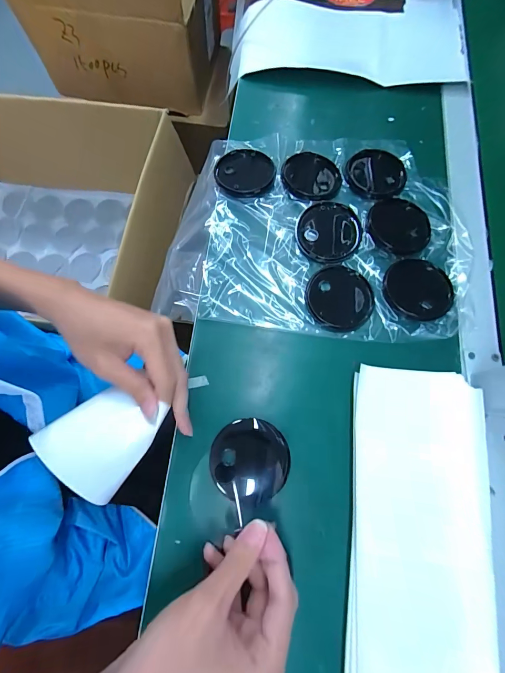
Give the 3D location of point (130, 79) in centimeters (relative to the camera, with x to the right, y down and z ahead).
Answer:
(-31.0, -65.3, 81.8)

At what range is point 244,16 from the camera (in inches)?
20.15

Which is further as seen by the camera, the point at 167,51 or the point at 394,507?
the point at 167,51

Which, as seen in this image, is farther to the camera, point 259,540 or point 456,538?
point 456,538

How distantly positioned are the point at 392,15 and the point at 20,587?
35.02 inches

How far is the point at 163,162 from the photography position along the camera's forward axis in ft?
2.22

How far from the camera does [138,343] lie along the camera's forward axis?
264mm

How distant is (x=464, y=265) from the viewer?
1.244 ft

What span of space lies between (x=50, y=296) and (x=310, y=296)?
0.851 feet

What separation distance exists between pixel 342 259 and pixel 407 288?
81mm

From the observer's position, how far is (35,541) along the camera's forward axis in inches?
11.63

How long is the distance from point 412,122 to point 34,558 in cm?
67.8

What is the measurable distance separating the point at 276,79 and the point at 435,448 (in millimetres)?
536

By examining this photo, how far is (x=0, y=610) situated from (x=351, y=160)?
59.0 centimetres

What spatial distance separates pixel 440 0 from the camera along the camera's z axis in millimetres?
525

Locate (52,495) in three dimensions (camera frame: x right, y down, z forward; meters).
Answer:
(-0.197, 0.156, 0.318)

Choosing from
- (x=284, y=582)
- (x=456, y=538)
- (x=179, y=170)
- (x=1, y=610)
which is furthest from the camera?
(x=179, y=170)

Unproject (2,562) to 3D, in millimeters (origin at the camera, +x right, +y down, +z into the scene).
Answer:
(-211, 191, 272)

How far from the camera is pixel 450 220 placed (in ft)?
1.35

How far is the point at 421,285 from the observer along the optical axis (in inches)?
14.58

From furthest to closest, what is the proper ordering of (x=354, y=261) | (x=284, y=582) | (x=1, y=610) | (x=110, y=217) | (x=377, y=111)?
(x=110, y=217), (x=377, y=111), (x=354, y=261), (x=1, y=610), (x=284, y=582)

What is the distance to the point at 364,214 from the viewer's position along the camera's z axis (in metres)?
0.40

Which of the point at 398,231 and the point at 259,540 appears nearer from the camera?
the point at 259,540
